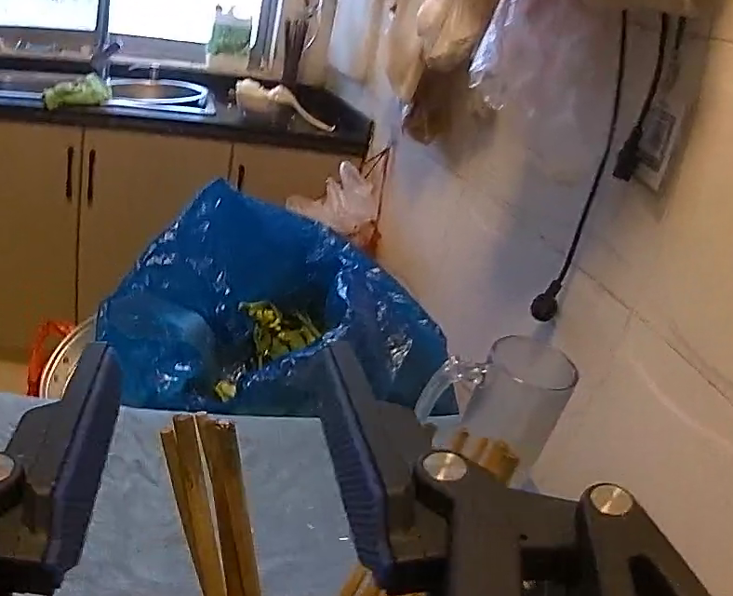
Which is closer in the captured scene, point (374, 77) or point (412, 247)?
point (412, 247)

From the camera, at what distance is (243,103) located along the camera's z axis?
1.354 meters

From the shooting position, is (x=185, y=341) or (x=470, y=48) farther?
(x=470, y=48)

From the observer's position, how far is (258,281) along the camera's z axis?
0.781 metres

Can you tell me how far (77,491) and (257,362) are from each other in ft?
2.391

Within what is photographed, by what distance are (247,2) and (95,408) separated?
1.931 meters

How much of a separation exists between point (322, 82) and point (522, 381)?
5.029 ft

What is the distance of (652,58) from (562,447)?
0.458 meters

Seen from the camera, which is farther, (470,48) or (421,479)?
(470,48)

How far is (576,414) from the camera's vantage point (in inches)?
26.03

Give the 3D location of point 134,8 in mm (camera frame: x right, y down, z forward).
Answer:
(-738, -953, 1600)

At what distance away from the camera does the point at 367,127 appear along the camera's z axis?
1.387 metres

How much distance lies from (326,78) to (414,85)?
0.896 m

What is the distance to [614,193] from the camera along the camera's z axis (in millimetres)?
621

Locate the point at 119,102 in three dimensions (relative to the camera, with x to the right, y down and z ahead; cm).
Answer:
(-59.9, -47.7, 125.3)

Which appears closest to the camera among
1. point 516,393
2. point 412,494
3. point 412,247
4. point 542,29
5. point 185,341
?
point 412,494

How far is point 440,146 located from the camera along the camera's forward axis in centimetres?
103.9

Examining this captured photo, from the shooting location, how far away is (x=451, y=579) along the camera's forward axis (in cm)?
6.9

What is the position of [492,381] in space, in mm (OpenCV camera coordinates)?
(102, 67, 447)

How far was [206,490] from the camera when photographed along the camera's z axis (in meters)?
0.200

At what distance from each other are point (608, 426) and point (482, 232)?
0.397 meters

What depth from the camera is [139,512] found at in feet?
1.289

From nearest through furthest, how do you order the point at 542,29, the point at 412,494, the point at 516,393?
the point at 412,494, the point at 516,393, the point at 542,29
